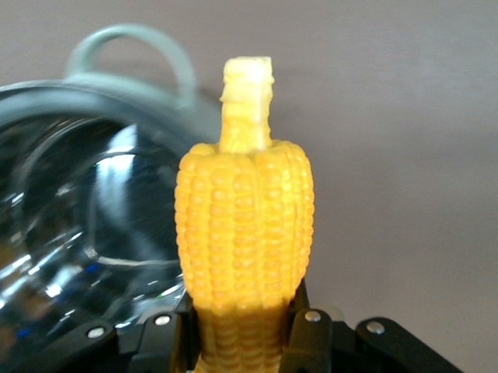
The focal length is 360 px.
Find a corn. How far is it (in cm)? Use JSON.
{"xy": [243, 192], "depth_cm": 11.4}
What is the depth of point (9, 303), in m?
0.281
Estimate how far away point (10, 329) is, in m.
0.275
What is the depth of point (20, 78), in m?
0.329
